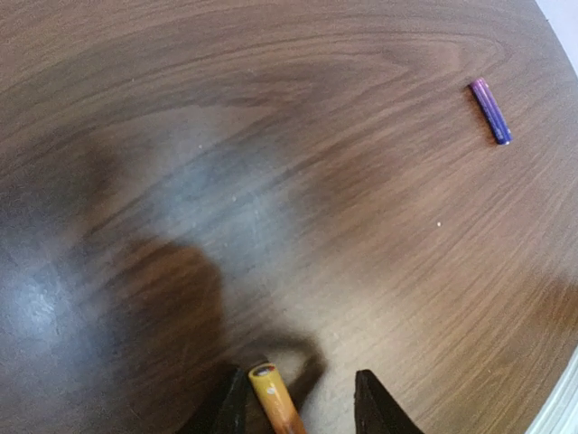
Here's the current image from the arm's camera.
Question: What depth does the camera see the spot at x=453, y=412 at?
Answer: roughly 12.7 centimetres

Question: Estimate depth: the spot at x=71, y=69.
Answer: roughly 8.5 centimetres

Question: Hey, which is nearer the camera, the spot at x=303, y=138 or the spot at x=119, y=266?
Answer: the spot at x=119, y=266

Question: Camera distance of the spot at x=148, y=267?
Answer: roughly 9.0 centimetres

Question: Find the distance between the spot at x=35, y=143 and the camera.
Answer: roughly 7.9 centimetres

